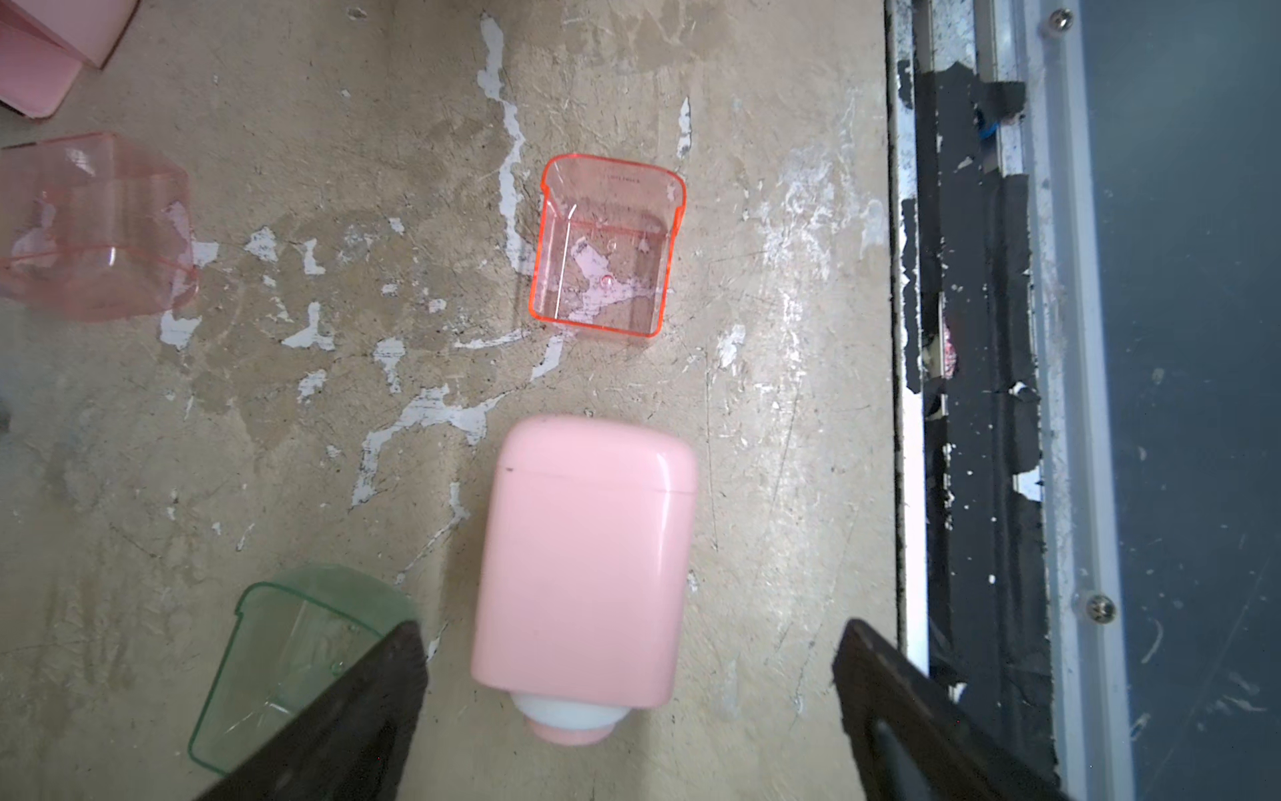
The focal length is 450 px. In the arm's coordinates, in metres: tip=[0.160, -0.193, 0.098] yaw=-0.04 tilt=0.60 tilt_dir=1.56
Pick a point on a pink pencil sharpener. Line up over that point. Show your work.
Pink pencil sharpener: at (586, 561)
Where the gripper would land: (637, 624)
Error right in the image ≈ -0.013 m
Error up in the image ≈ 0.015 m
Image right, in the arm's axes = (cos(yaw), sin(yaw)) = (cos(-0.04), sin(-0.04)) = (0.999, -0.040)
Image up, in the arm's axes = (-sin(yaw), cos(yaw)) = (0.040, 0.999)
Move = error right * image right + error up * image up = -0.013 * (0.999, -0.040) + 0.015 * (0.040, 0.999) = (-0.012, 0.016) m
New position = tip + move = (0.160, -0.193) + (-0.012, 0.016) = (0.148, -0.177) m
Length of the move = sqrt((-0.012)^2 + 0.016^2) = 0.02000 m
Lined up before the move (within 0.02 m)? 0.02000 >= 0.02, so no
